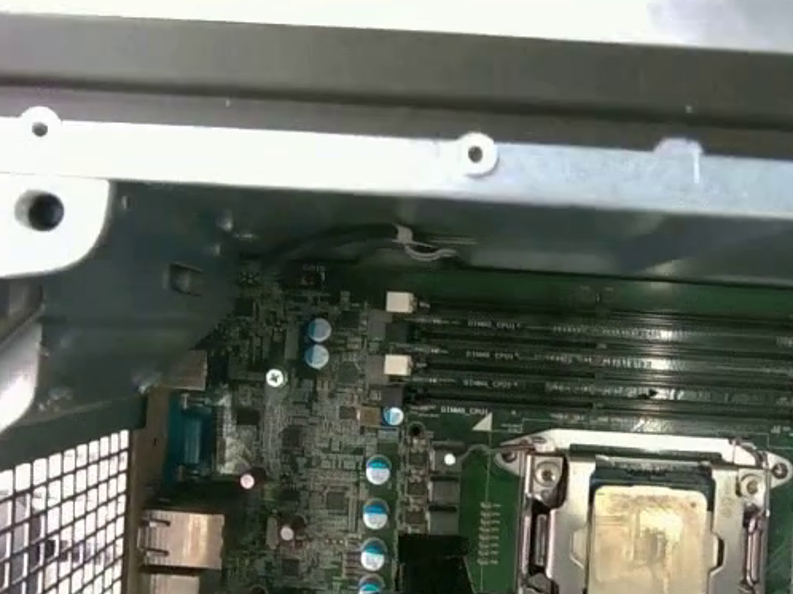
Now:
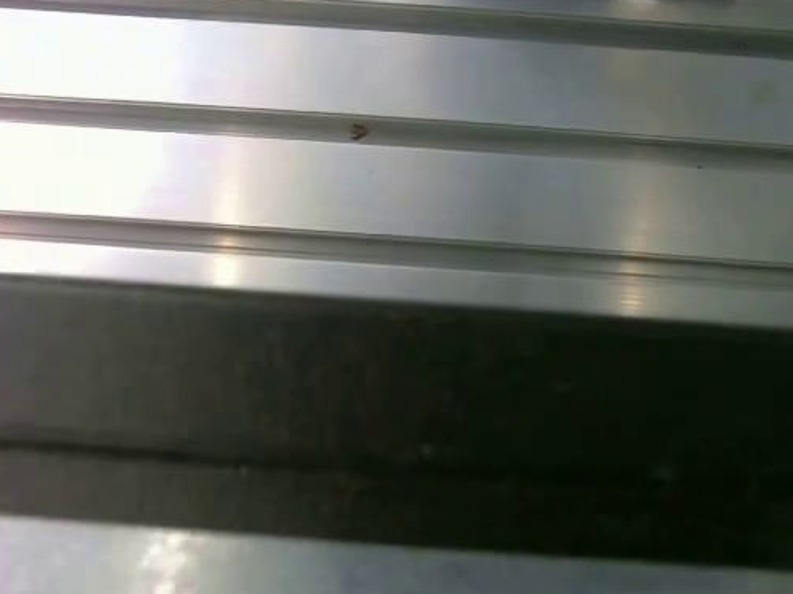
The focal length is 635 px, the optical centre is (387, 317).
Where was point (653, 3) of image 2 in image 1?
out of view
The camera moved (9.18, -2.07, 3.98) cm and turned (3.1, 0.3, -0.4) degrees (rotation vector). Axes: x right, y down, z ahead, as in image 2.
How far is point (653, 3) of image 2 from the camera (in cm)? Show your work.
Match in image 1: out of view, so can't triangulate
Depth by eye ≈ 21.2 cm
